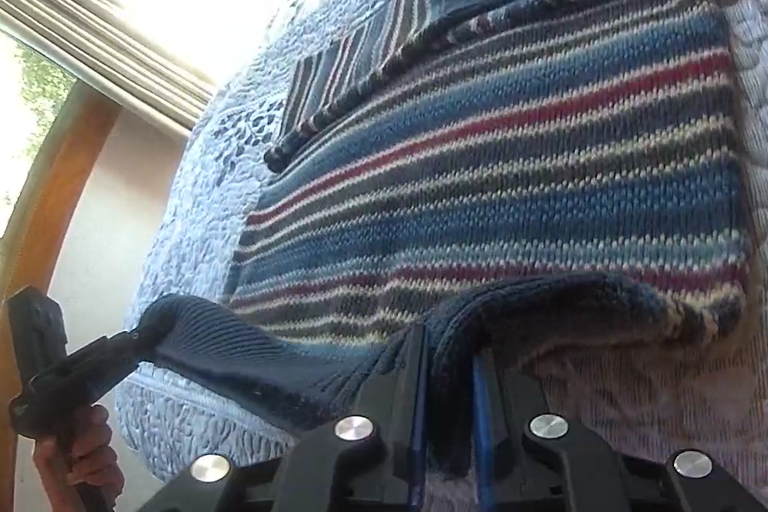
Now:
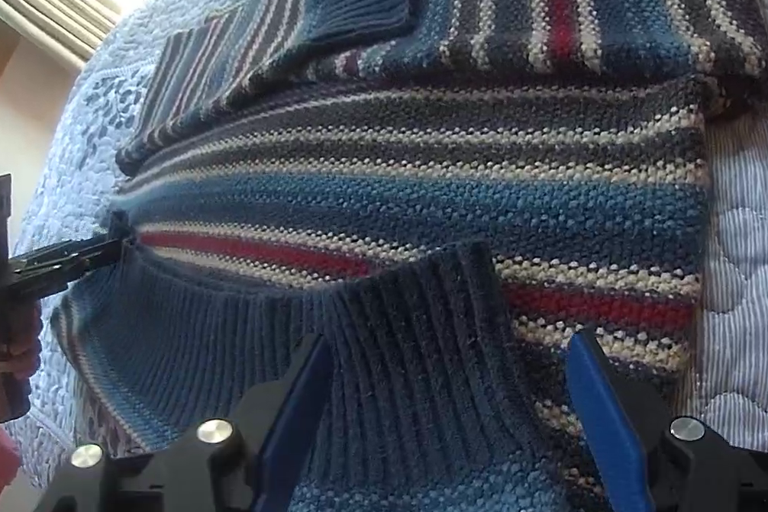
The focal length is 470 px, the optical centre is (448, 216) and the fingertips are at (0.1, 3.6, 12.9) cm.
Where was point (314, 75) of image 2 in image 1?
[453, 38]
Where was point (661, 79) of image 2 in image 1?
out of view
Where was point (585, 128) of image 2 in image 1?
[643, 9]
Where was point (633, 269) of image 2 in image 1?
[687, 55]
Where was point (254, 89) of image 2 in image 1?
[406, 57]
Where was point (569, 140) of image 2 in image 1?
[635, 17]
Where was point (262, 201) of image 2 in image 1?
[432, 115]
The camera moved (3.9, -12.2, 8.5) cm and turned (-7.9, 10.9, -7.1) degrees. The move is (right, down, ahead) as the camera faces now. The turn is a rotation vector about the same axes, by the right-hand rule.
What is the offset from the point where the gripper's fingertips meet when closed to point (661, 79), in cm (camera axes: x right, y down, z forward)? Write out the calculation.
Match in image 1: out of view, so can't triangulate
Estimated depth ≈ 16.9 cm
Right of the camera ≈ 8.6 cm
Down from the camera ≈ -5.5 cm
From the fingertips = (right, down, depth) − fingertips = (8.6, -5.5, 16.9) − (0.1, 3.6, 12.9) = (8.5, -9.1, 4.0) cm
If I closed now, would that point be between the fingertips? no
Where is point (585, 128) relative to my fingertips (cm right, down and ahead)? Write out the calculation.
Match in image 1: (643, 9)
Lens distortion: too large to triangulate
Estimated depth ≈ 18.0 cm
Right of the camera ≈ 5.5 cm
Down from the camera ≈ -3.5 cm
From the fingertips = (right, down, depth) − fingertips = (5.5, -3.5, 18.0) − (0.1, 3.6, 12.9) = (5.4, -7.1, 5.1) cm
If I closed now, would that point be between the fingertips? no
